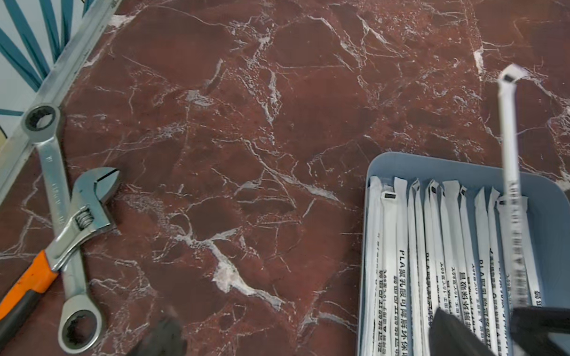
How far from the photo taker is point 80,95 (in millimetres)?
358

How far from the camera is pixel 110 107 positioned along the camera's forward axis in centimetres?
35.3

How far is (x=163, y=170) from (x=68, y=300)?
123 millimetres

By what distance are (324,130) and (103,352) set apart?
266 millimetres

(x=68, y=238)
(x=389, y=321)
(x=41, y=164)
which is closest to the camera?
(x=389, y=321)

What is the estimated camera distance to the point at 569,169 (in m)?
0.32

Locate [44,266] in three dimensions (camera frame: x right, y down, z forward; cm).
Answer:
(-19.8, 6.7, 28.4)

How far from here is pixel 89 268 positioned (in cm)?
29.8

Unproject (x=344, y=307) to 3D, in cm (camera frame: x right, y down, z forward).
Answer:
(5.3, 10.3, 28.2)

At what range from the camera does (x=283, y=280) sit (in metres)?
0.29

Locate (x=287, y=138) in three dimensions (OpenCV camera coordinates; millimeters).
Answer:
(4, -41, 337)

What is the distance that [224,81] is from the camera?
362mm

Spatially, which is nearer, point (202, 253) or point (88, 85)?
point (202, 253)

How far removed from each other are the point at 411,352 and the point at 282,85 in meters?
0.27

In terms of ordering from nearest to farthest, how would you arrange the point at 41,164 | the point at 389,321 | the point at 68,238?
1. the point at 389,321
2. the point at 68,238
3. the point at 41,164

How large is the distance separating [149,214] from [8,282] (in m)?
0.12

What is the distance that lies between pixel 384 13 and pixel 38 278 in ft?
1.48

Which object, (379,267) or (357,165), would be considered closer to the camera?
(379,267)

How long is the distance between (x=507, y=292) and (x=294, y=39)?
334mm

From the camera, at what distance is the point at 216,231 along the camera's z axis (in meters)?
0.31

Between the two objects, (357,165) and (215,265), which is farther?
(357,165)

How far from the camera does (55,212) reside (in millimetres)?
307

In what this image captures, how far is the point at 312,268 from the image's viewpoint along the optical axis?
0.29 meters
